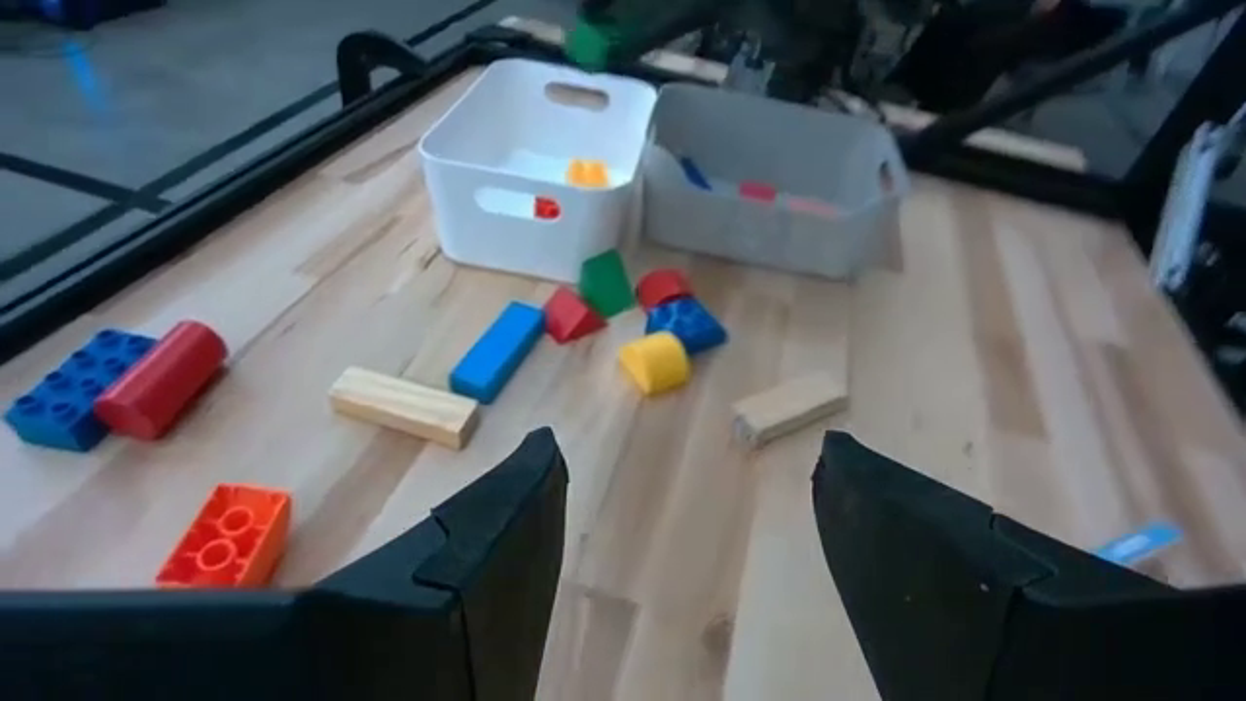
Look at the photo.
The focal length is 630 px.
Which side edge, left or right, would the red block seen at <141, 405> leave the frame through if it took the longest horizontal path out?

right

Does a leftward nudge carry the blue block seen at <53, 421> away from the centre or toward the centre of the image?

away from the centre

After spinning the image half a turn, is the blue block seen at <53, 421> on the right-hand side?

yes

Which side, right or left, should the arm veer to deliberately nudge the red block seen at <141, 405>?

left

